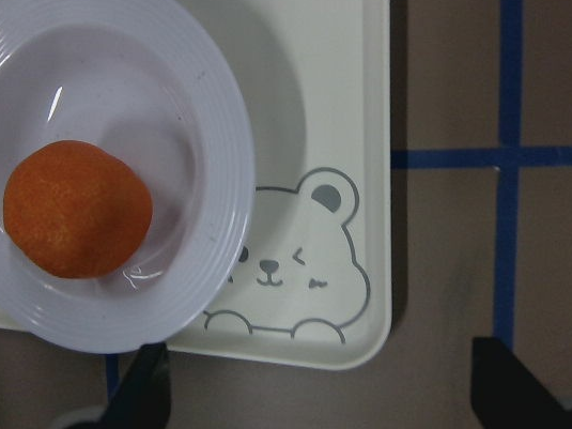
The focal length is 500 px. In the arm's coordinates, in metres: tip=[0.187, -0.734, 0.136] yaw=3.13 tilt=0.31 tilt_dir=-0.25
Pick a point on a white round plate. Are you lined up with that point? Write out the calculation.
White round plate: at (87, 55)
Where the gripper would land: (365, 269)
Gap right in the image ≈ -0.157 m
Gap up in the image ≈ 0.123 m
Image right, in the arm's axes = (cos(yaw), sin(yaw)) = (cos(3.13), sin(3.13)) = (-1.000, 0.012)
Image up, in the arm's axes = (-sin(yaw), cos(yaw)) = (-0.012, -1.000)
Move = gap right × image right + gap up × image up = -0.157 × (-1.000, 0.012) + 0.123 × (-0.012, -1.000) = (0.156, -0.125) m
Goal = tip + move = (0.187, -0.734) + (0.156, -0.125) = (0.343, -0.859) m
Distance to move = √(0.156² + (-0.125)²) = 0.200 m
Lined up (within 0.02 m)? 0.200 ≥ 0.02, so no
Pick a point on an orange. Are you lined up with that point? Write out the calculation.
Orange: at (77, 207)
Where the gripper would land: (365, 269)
Gap right in the image ≈ -0.133 m
Gap up in the image ≈ 0.038 m
Image right, in the arm's axes = (cos(yaw), sin(yaw)) = (cos(3.13), sin(3.13)) = (-1.000, 0.012)
Image up, in the arm's axes = (-sin(yaw), cos(yaw)) = (-0.012, -1.000)
Move = gap right × image right + gap up × image up = -0.133 × (-1.000, 0.012) + 0.038 × (-0.012, -1.000) = (0.133, -0.040) m
Goal = tip + move = (0.187, -0.734) + (0.133, -0.040) = (0.320, -0.774) m
Distance to move = √(0.133² + (-0.040)²) = 0.139 m
Lined up (within 0.02 m)? 0.139 ≥ 0.02, so no
